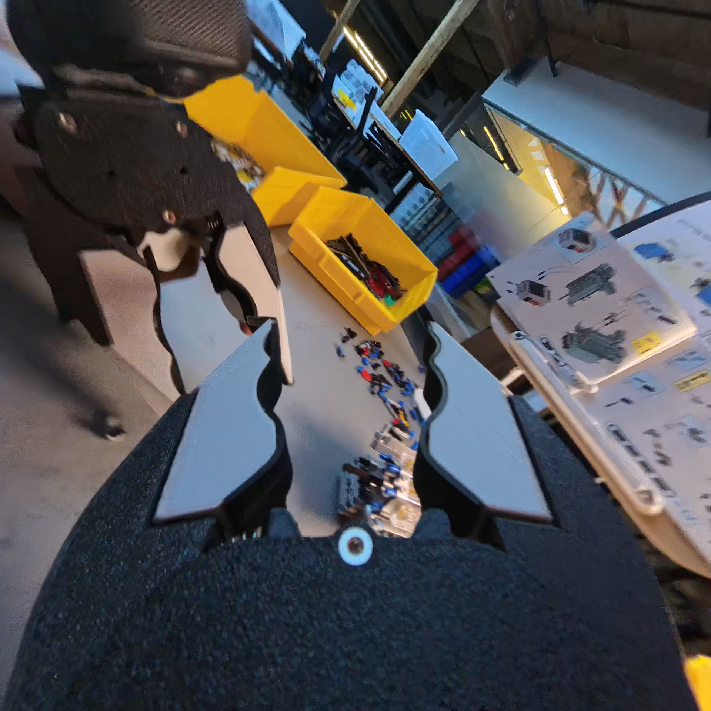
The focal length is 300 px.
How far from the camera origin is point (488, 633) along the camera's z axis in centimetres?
4.2

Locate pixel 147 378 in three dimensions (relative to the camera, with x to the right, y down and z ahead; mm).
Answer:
(-102, 11, 147)

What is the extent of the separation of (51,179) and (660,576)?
211.9cm

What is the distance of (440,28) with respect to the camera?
4.146 metres

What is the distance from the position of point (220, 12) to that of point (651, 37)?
5617 mm

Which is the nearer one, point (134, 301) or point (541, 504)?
point (541, 504)

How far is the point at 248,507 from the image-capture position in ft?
0.213

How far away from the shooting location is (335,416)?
1.004ft

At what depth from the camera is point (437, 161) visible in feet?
10.453

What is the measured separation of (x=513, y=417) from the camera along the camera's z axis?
0.275ft

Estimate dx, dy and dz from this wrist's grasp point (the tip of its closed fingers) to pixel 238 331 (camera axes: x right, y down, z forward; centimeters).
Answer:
(-11.2, -0.8, 13.2)

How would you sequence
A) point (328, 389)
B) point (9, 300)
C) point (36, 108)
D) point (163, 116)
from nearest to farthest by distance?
1. point (36, 108)
2. point (163, 116)
3. point (9, 300)
4. point (328, 389)

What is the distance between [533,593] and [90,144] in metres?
0.200

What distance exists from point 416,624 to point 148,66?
0.137 meters

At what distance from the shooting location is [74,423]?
162mm

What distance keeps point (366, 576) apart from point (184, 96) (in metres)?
0.154

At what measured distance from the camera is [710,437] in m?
0.272

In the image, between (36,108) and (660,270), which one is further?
(660,270)

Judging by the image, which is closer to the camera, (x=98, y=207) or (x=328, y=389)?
(x=98, y=207)

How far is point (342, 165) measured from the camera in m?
2.891

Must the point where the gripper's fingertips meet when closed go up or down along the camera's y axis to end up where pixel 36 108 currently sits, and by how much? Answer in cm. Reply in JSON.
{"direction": "up", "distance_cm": 8.0}

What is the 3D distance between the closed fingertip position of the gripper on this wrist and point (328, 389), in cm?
18.1

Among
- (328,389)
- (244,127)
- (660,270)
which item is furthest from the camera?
(244,127)

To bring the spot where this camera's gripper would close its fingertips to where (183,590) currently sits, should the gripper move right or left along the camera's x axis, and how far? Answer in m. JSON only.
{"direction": "left", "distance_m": 0.027}

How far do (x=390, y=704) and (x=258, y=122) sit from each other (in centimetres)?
71.6

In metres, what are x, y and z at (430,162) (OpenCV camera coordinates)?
(0.802, -2.061, 3.190)

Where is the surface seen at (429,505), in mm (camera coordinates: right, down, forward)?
(19, 38, 75)
